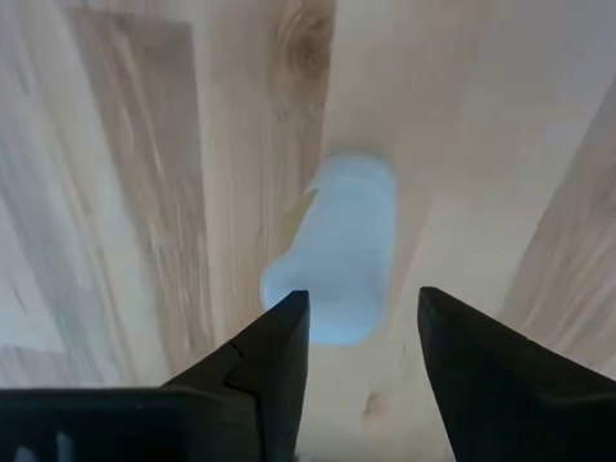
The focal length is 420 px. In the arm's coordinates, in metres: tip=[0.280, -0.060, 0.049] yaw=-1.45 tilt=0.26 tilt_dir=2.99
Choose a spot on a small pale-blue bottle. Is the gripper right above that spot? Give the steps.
Small pale-blue bottle: pixel (336, 250)
Where the gripper would land: (361, 308)
Offset right in the picture: about -0.008 m
Offset up in the picture: about 0.008 m
Picture right, in the arm's axes = (cos(yaw), sin(yaw)) = (cos(-1.45), sin(-1.45)) = (0.121, -0.993)
Picture up, in the arm's axes = (-sin(yaw), cos(yaw)) = (0.993, 0.121)
Move = offset right * picture right + offset up * picture up = -0.008 * (0.121, -0.993) + 0.008 * (0.993, 0.121) = (0.007, 0.009) m
New position = tip + move = (0.280, -0.060) + (0.007, 0.009) = (0.287, -0.051) m
Length of the move = sqrt(0.007^2 + 0.009^2) = 0.011 m
Lined up (within 0.02 m)? 0.011 < 0.02, so yes
